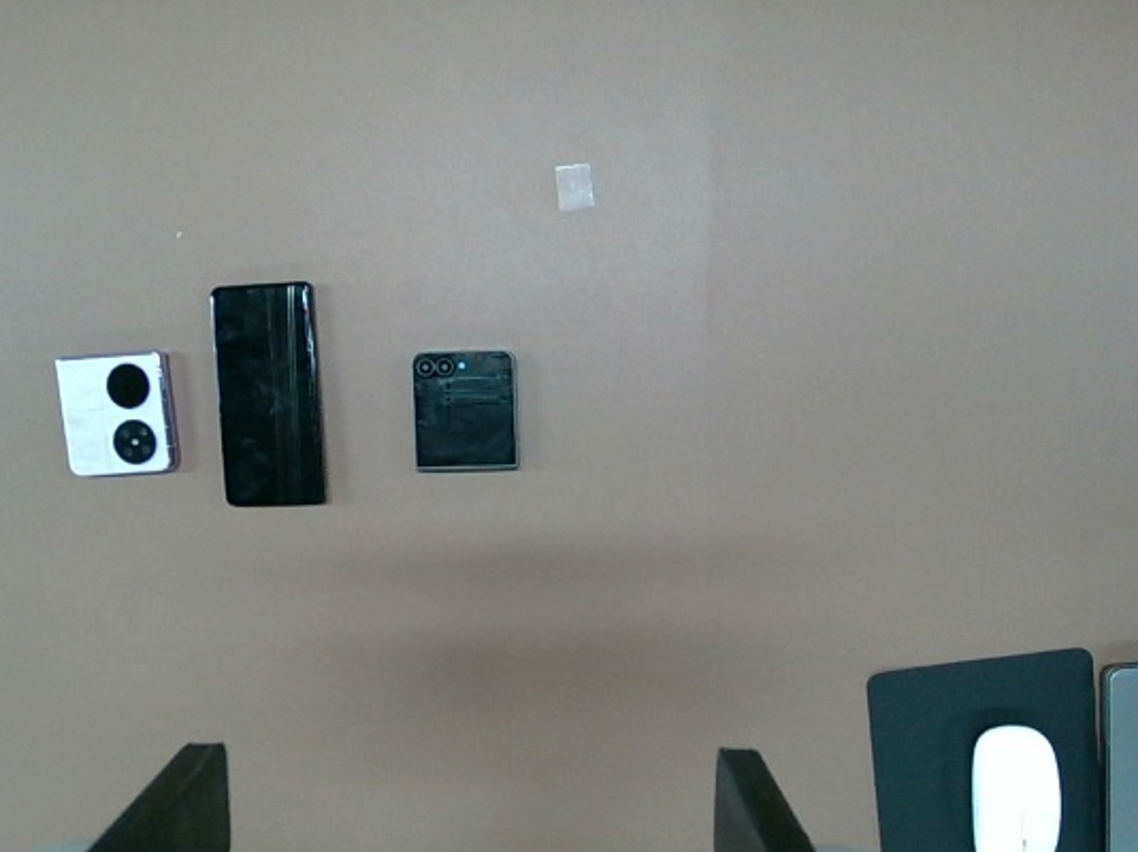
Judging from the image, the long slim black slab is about 158mm long.
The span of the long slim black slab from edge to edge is 72mm.
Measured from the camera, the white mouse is 586mm away.
